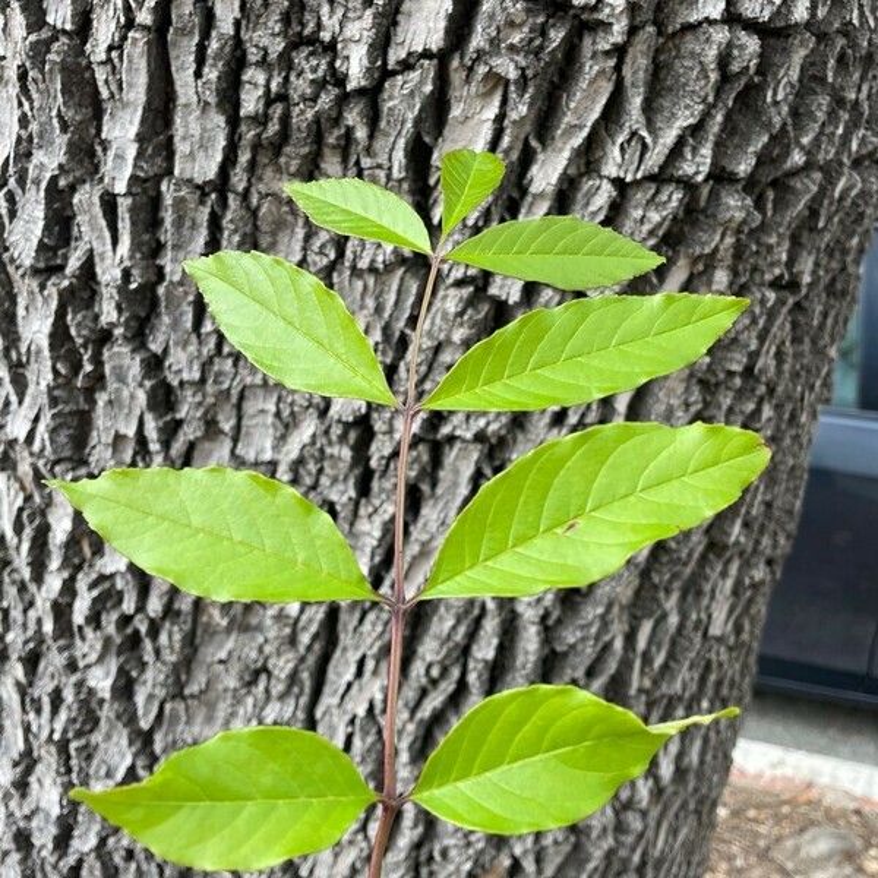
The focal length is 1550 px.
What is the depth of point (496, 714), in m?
0.300
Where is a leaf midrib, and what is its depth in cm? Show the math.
Pixel: (577, 518)
Opposite edges: (425, 588), (752, 451)
Span in pixels = √((752 − 425)² + (588 − 451)²) = 355 px
True span ≈ 7.1 cm
Distance from the camera = focal length × true span ÷ span in pixels = 1550 × 7.1 ÷ 355 = 31.0 cm
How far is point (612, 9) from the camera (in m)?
0.474
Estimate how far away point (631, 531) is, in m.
0.305
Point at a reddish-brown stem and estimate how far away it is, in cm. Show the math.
Pixel: (400, 596)
Opposite edges: (378, 877), (435, 258)
Span in pixels = √((435 − 378)² + (877 − 258)²) = 622 px
True span ≈ 11.9 cm
Distance from the camera = focal length × true span ÷ span in pixels = 1550 × 11.9 ÷ 622 = 29.7 cm
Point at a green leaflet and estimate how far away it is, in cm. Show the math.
Pixel: (591, 505)
Opposite edges: (430, 572), (761, 441)
Span in pixels = √((761 − 430)² + (572 − 441)²) = 356 px
True span ≈ 7.1 cm
Distance from the camera = focal length × true span ÷ span in pixels = 1550 × 7.1 ÷ 356 = 30.9 cm
